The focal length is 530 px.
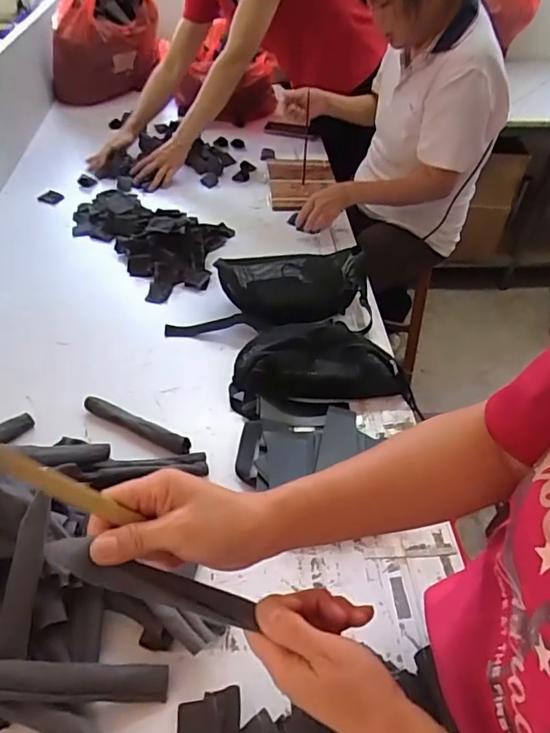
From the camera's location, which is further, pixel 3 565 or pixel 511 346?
pixel 511 346

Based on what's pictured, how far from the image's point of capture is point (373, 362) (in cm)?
87.9

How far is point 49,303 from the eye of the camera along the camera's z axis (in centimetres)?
108.2

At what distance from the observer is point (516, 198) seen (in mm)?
2118

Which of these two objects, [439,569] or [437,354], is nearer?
[439,569]

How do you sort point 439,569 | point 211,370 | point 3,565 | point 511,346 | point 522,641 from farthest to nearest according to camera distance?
point 511,346 → point 211,370 → point 439,569 → point 3,565 → point 522,641

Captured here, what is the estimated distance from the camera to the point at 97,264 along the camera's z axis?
1.153m

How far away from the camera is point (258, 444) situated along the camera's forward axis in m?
0.806

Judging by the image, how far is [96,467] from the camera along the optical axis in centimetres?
73.3

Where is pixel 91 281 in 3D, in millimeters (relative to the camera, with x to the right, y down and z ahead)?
(-382, -177, 1101)

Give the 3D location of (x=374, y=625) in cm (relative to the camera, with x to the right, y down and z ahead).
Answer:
(12.0, 31.3, 63.8)

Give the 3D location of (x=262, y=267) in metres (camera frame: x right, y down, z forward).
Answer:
(-0.024, -0.199, 1.059)

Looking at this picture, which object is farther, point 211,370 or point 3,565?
point 211,370

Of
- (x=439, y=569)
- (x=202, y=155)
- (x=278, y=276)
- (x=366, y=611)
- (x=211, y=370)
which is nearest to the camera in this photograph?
(x=366, y=611)

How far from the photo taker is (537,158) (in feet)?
6.561

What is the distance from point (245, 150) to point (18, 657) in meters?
1.399

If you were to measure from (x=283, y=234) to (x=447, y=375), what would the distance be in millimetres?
1139

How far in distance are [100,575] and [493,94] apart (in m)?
1.196

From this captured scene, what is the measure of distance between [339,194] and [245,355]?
52.7cm

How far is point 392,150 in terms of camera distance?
1246 mm

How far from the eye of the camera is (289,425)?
84.2 cm

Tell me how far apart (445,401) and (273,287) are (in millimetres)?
1233

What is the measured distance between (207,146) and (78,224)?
0.493 meters
